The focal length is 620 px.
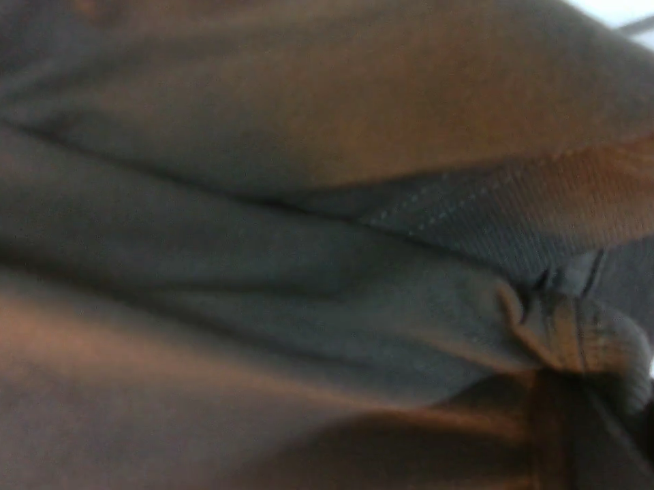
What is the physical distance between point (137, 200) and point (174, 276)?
0.053ft

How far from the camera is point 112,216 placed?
0.119m

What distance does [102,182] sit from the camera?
0.387 feet

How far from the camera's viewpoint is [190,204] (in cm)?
11.8

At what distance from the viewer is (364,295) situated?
0.119 m

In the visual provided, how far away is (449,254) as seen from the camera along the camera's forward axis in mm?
117

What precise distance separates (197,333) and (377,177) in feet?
0.156

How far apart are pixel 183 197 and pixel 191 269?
0.046 feet

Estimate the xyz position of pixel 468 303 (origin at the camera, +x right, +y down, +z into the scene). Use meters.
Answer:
(0.027, 0.011, 0.115)

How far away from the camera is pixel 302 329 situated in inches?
4.83

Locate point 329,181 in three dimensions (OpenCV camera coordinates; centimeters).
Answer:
(0.0, -1.2, 11.7)

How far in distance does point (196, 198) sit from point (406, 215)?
0.040 meters

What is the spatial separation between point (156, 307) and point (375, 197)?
4.9 cm

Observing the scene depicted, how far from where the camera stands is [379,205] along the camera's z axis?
0.386 ft

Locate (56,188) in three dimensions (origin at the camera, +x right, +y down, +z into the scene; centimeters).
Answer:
(-5.0, -1.0, 11.8)

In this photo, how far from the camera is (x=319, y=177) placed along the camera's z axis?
116 millimetres

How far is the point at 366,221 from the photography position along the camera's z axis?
11.9 cm
